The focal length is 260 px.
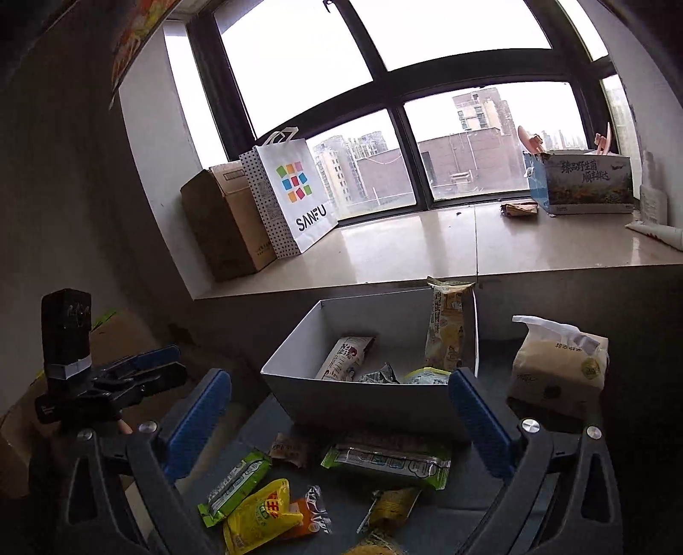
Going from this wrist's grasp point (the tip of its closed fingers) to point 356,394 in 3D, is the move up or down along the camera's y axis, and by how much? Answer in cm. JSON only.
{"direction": "down", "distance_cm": 8.0}

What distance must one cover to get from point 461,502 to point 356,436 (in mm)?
161

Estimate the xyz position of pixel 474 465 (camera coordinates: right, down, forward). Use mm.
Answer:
(167, 205, 235)

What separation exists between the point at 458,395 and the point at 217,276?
99.3cm

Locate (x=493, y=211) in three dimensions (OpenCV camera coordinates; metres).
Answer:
(0.454, -0.243, 0.633)

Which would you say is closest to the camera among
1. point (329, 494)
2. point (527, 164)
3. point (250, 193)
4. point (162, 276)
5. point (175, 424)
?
point (175, 424)

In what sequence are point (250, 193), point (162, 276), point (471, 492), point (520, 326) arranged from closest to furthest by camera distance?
point (471, 492) < point (520, 326) < point (250, 193) < point (162, 276)

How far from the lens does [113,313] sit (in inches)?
25.69

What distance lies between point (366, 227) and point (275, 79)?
0.806 meters

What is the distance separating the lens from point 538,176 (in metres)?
0.497

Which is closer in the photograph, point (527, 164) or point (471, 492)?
point (471, 492)

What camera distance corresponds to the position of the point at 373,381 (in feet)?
1.181

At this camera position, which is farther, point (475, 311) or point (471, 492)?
point (475, 311)

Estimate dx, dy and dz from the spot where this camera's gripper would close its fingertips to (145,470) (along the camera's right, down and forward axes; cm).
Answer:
(-5.2, 1.0, -8.5)

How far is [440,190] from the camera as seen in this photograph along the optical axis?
846 millimetres

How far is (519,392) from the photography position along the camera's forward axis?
0.272 metres

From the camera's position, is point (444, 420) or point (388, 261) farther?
point (388, 261)

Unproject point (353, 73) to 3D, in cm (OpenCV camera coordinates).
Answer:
(6.4, -83.0, 71.9)

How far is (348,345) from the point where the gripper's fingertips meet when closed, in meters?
0.337

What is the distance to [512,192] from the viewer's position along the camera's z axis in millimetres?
701

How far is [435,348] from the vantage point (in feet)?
1.145

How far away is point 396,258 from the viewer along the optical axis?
54.8 centimetres

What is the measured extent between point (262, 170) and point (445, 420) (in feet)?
2.688

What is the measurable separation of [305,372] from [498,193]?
32.90 inches

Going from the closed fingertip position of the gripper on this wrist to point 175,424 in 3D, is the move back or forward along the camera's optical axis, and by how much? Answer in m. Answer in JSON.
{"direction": "back", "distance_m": 0.062}

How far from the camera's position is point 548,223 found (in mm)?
446

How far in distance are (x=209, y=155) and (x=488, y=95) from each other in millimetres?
1134
